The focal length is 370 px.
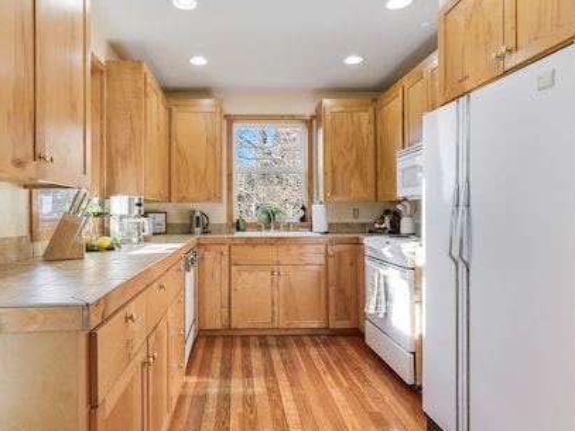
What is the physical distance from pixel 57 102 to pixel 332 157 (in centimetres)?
290

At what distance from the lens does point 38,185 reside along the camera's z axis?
5.11 ft

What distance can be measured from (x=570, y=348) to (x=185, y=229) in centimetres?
338

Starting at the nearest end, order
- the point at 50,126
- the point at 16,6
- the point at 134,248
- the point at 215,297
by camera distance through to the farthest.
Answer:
the point at 16,6, the point at 50,126, the point at 134,248, the point at 215,297

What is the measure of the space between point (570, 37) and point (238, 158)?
3.21m

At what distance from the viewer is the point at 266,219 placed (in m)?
4.12

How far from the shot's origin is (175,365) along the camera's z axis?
1.99m

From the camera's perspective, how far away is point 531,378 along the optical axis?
1.37 m

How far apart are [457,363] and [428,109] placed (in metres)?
1.89

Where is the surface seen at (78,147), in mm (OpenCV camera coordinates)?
(-888, -286, 1437)

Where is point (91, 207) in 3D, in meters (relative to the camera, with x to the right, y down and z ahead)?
(-1.34, -0.06, 2.31)

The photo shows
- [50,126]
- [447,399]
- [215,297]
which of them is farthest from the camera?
[215,297]

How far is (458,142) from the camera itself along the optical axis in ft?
5.79

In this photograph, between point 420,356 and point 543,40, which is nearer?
point 543,40

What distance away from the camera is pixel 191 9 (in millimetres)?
2383

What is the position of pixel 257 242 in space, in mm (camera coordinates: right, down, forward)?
(-310, 258, 3470)

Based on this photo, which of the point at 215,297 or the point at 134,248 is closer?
the point at 134,248

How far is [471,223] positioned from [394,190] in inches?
76.7

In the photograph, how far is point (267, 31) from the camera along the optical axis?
276cm

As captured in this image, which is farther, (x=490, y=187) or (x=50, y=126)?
(x=490, y=187)

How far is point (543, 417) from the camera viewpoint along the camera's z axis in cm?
132

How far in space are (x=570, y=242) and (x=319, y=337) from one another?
2.62 meters

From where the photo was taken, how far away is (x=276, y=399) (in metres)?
2.24
